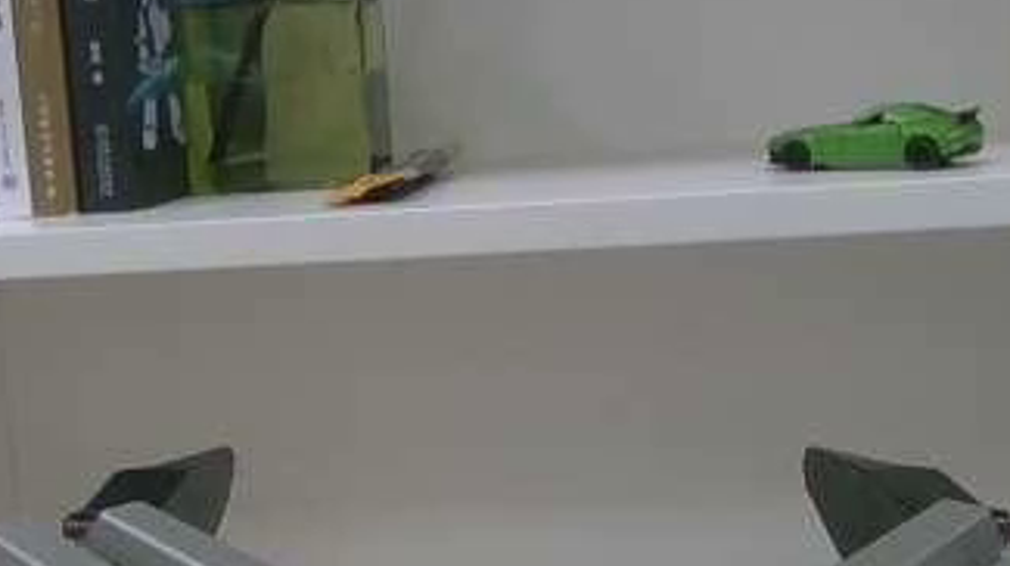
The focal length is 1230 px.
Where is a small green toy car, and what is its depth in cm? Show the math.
Pixel: (899, 135)
Edge pixels: (768, 140), (982, 132)
Size in pixels = sqrt((982 - 768)^2 + (140 - 132)^2) = 214 px
Actual size: about 8.1 cm
Depth = focal length * actual size / size in pixels = 1230 * 8.1 / 214 = 46.6 cm
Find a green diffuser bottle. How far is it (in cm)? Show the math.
Pixel: (284, 63)
Edge pixels: (184, 69), (383, 55)
Size in pixels = sqrt((383 - 184)^2 + (69 - 55)^2) = 199 px
Actual size: about 9.3 cm
Depth = focal length * actual size / size in pixels = 1230 * 9.3 / 199 = 57.5 cm
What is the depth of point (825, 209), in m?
0.434
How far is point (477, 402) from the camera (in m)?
0.700
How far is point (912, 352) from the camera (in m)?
0.673
